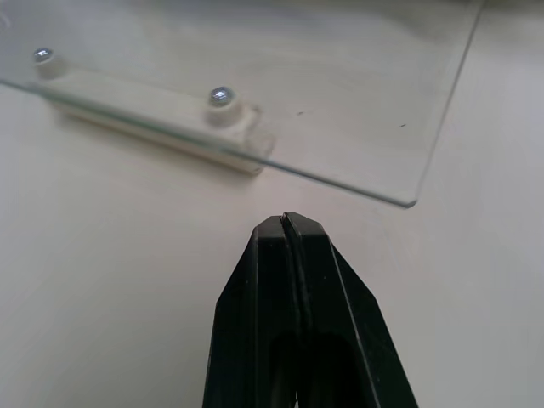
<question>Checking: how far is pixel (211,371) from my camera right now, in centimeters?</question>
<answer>Around 5.5 centimeters.</answer>
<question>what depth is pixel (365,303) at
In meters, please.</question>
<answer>Around 0.063 meters.</answer>
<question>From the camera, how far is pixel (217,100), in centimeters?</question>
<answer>Around 13.0 centimeters.</answer>
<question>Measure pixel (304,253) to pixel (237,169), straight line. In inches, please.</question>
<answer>Around 3.0 inches.</answer>
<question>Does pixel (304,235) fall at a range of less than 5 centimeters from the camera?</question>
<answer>No.</answer>
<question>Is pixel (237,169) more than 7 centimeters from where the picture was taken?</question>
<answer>Yes.</answer>
